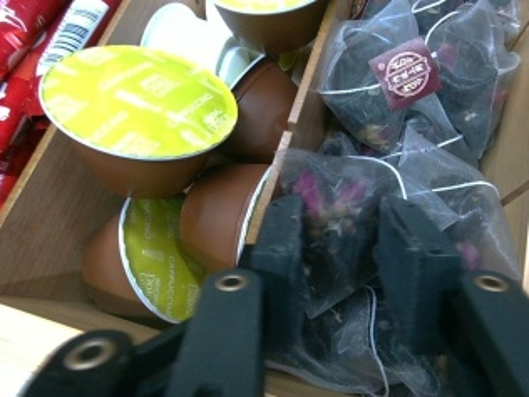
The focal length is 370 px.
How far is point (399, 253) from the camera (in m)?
0.076
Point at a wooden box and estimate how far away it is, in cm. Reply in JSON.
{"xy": [20, 272], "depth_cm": 10.9}
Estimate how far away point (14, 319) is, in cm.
9.1
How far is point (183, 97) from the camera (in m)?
0.111
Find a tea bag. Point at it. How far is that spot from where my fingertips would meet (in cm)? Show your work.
Where the fingertips would meet: pixel (336, 222), depth ≈ 11.2 cm
Tea bag: pixel (476, 62), depth ≈ 12.3 cm
Forward = object depth - fingertip depth = 12.3 - 11.2 = 1.1 cm
Right of the fingertips ≈ 4.8 cm
Down from the fingertips ≈ -5.3 cm
Total distance = sqrt(forward^2 + right^2 + down^2) = sqrt(1.1^2 + 4.8^2 + (-5.3)^2) = 7.2 cm
